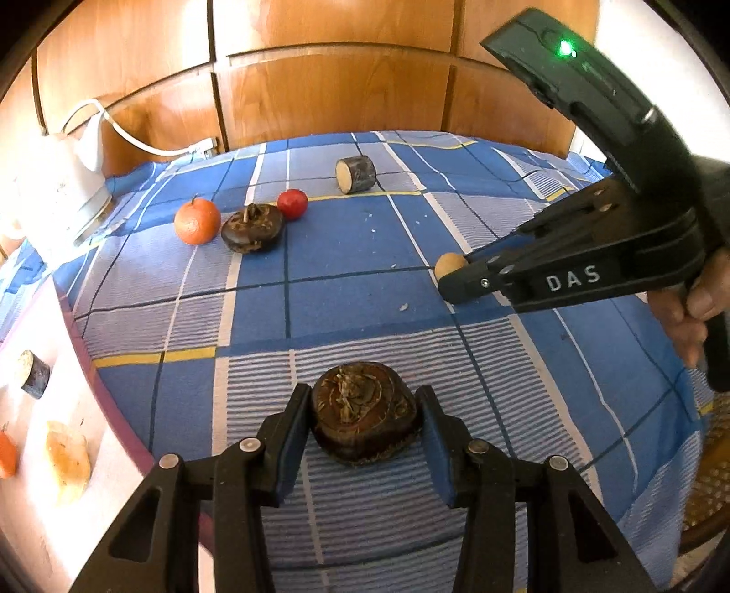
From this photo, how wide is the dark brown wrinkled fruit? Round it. about 0.04 metres
